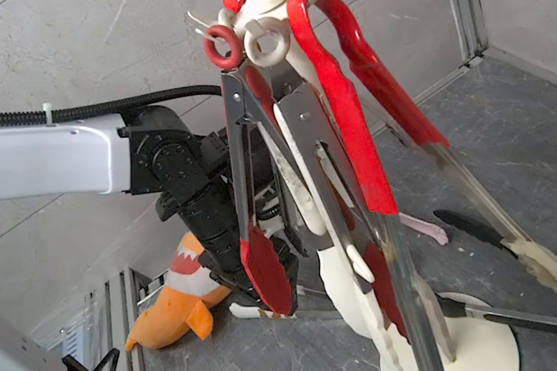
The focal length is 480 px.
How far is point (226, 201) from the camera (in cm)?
46.3
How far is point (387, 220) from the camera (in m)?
0.272
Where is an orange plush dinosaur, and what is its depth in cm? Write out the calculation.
Pixel: (180, 310)
Edge pixels: (159, 292), (213, 323)
Apparent size = √((213 - 159)² + (323 - 292)²) = 62 px
Physical size ≈ 8.3 cm
Depth = focal length · physical size / apparent size = 480 · 8.3 / 62 = 64.3 cm
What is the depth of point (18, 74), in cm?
64.8
